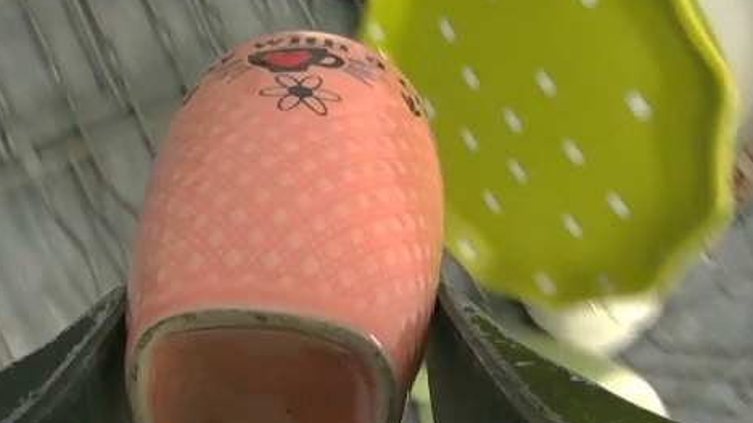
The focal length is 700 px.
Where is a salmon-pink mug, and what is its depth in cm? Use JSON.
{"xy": [288, 246], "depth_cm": 11.6}
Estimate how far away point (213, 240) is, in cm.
11.8
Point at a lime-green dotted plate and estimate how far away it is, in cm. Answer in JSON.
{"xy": [534, 20], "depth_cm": 29.4}
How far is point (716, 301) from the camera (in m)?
0.509
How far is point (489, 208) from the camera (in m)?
0.359
